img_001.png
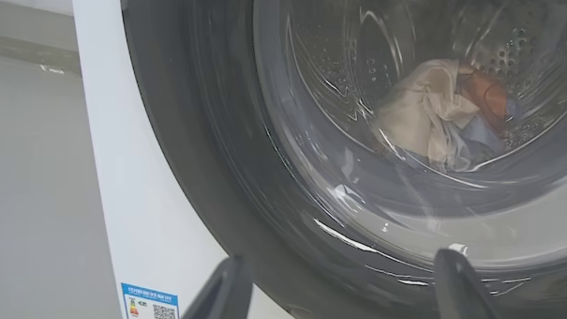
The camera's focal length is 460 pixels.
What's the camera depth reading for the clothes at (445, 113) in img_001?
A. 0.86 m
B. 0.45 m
B.
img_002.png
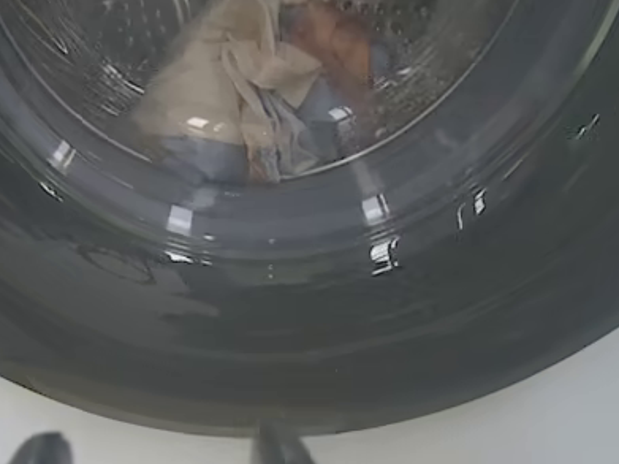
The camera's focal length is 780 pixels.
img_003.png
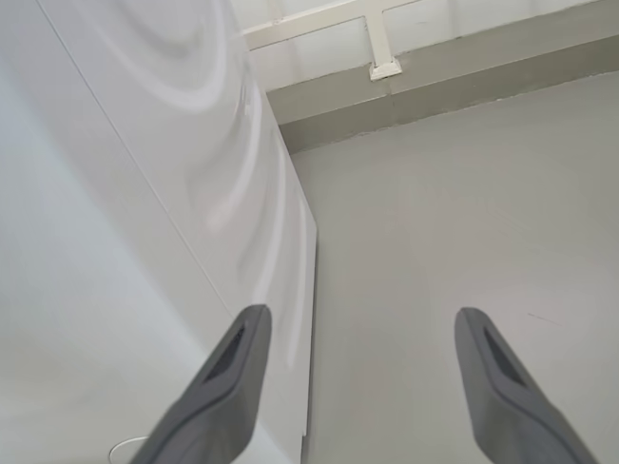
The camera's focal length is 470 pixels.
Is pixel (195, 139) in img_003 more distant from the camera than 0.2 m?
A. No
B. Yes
B.
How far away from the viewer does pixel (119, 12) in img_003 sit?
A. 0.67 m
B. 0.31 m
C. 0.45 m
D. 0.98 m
B.
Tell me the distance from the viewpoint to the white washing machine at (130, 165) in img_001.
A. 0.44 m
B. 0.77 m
A.
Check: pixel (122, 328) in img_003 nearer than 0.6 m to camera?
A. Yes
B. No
A.
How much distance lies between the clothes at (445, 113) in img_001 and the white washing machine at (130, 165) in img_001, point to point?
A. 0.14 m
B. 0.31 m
B.
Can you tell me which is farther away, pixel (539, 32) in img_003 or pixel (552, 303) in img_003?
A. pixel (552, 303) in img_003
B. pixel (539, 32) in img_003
B.
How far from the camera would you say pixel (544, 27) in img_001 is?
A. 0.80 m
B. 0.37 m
B.
